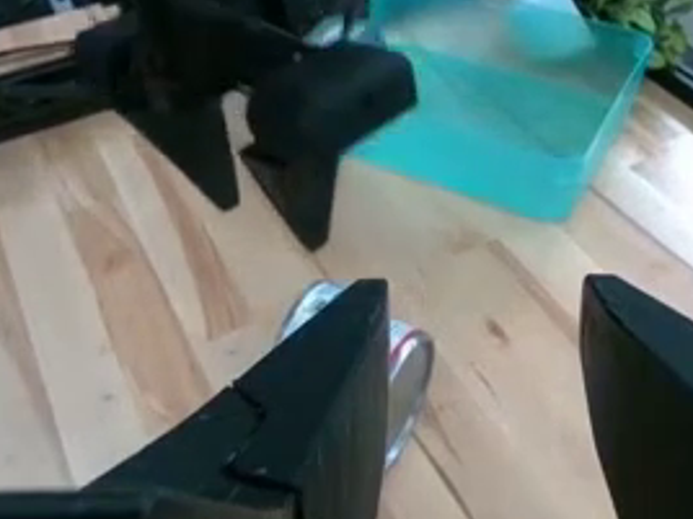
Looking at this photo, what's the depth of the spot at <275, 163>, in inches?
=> 13.4 inches
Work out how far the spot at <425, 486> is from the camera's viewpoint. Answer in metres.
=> 0.468 metres
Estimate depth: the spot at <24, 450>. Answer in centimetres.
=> 50.3 centimetres
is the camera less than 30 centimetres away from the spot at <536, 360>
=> No
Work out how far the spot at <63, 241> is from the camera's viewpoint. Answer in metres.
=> 0.623 metres
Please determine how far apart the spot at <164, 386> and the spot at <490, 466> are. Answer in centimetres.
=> 20.0 centimetres
